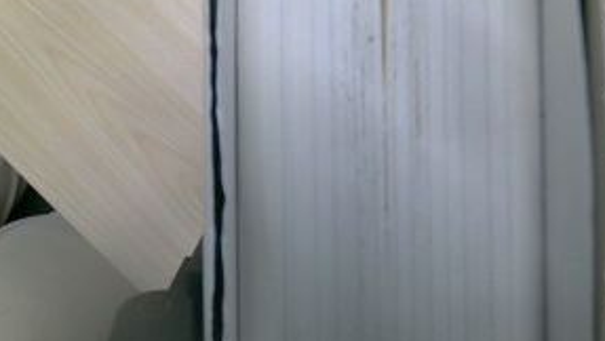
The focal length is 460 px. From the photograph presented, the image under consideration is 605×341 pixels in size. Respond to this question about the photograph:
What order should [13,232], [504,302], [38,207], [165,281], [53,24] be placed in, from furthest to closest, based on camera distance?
1. [38,207]
2. [13,232]
3. [53,24]
4. [165,281]
5. [504,302]

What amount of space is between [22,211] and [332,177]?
51.8cm

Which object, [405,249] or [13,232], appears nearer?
[405,249]

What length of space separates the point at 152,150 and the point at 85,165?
0.045 m

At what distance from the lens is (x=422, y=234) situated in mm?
60

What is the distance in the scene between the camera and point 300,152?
62 millimetres

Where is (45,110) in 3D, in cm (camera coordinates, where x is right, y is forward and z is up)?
(-16.6, 29.9, 3.8)

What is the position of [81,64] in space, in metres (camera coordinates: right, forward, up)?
(-0.143, 0.300, 0.068)

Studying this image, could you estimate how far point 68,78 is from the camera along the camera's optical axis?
0.300 m

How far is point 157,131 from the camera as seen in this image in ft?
0.958

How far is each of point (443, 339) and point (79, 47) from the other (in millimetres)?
309

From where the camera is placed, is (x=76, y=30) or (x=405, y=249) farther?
(x=76, y=30)

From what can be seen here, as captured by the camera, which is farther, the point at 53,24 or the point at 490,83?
the point at 53,24

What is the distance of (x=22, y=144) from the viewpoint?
298 millimetres

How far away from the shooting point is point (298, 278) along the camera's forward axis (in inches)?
2.41

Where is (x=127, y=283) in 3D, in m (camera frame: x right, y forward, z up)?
(-0.140, 0.362, -0.091)

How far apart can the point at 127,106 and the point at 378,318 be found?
27.1 centimetres

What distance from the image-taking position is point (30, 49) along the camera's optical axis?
30.4 centimetres

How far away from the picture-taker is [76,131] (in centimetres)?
29.6

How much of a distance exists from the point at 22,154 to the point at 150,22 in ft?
0.393

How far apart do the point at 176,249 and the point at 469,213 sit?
9.85 inches

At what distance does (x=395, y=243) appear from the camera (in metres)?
0.060

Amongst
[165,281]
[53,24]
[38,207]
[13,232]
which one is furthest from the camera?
[38,207]
